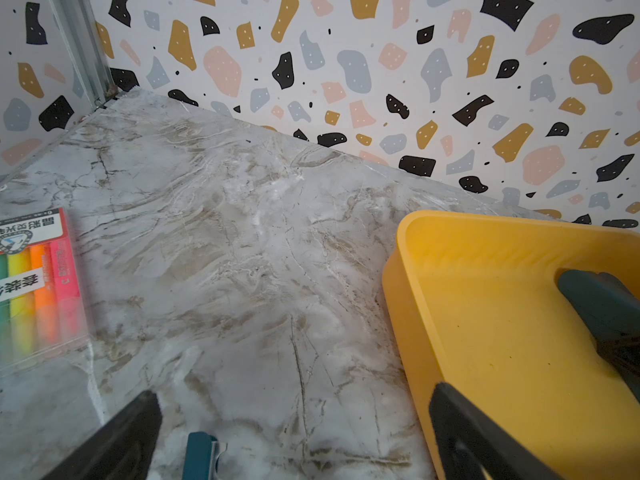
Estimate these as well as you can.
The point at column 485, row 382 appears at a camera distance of 25.5 cm.
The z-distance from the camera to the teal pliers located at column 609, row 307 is 31.9 cm.
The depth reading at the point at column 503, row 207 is 44.6 cm.
